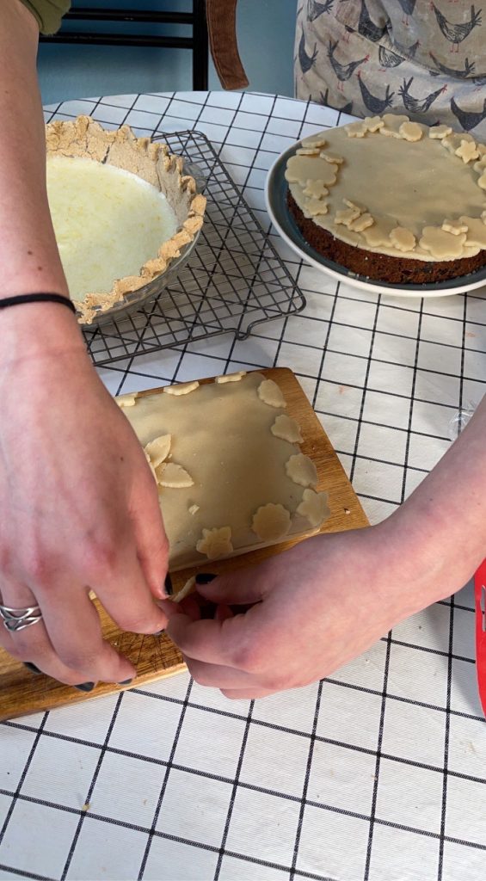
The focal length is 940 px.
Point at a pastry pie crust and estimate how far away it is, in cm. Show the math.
Pixel: (146, 169)
Endpoints: (88, 116), (158, 275)
Apparent size = √((158 - 88)² + (275 - 116)²) = 174 px
True size ≈ 19.0 cm
Depth = focal length × true size / apparent size = 940 × 19.0 / 174 = 102.6 cm
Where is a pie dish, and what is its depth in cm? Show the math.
Pixel: (116, 210)
Endpoints: (99, 123), (128, 296)
Apparent size = √((128 - 99)² + (296 - 123)²) = 175 px
True size ≈ 19.0 cm
Depth = focal length × true size / apparent size = 940 × 19.0 / 175 = 102.1 cm
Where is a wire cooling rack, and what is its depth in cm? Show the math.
Pixel: (209, 274)
Endpoints: (110, 362), (249, 207)
Apparent size = √((249 - 110)² + (362 - 207)²) = 208 px
True size ≈ 22.1 cm
Depth = focal length × true size / apparent size = 940 × 22.1 / 208 = 99.9 cm
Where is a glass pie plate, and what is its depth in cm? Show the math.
Pixel: (156, 282)
Endpoints: (95, 328), (205, 176)
Apparent size = √((205 - 95)² + (328 - 176)²) = 188 px
True size ≈ 18.0 cm
Depth = focal length × true size / apparent size = 940 × 18.0 / 188 = 90.0 cm
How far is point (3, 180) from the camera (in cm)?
62.8
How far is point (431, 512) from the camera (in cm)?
67.4
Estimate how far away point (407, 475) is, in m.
0.885
